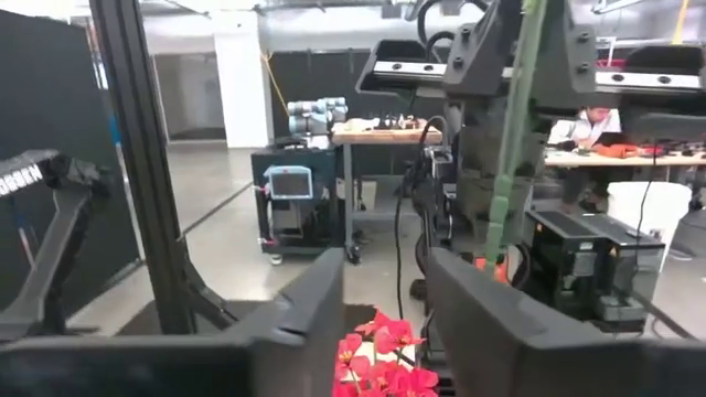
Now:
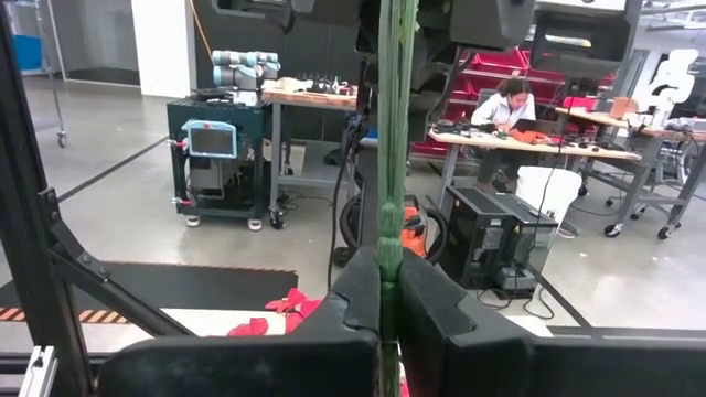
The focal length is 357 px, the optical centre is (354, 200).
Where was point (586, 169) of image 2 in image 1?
[697, 179]
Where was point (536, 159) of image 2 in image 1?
[630, 173]
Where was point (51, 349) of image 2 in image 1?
hidden
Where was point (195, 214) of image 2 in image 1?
[279, 253]
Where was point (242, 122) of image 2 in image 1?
[316, 165]
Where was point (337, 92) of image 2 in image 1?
[403, 126]
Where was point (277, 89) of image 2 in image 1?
[346, 131]
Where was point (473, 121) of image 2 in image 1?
[550, 140]
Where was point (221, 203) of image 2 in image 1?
[301, 241]
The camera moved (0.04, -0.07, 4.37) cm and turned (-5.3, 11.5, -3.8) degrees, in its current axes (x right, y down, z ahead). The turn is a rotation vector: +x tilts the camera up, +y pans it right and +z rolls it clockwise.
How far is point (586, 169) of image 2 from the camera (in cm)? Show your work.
Match in image 1: (697, 179)
Lens distortion: small
With the camera's turn undone = (697, 179) rotated by (5.3, -11.5, 3.8) degrees = (583, 169)
Shift in x = 583 - 586 = -3 px, too small to triangulate
Estimated depth ≈ 366.1 cm
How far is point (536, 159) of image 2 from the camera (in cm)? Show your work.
Match in image 1: (630, 173)
Lens distortion: small
With the camera's turn undone = (630, 173) rotated by (5.3, -11.5, 3.8) degrees = (533, 159)
Shift in x = 533 - 536 = -3 px, too small to triangulate
Estimated depth ≈ 309.0 cm
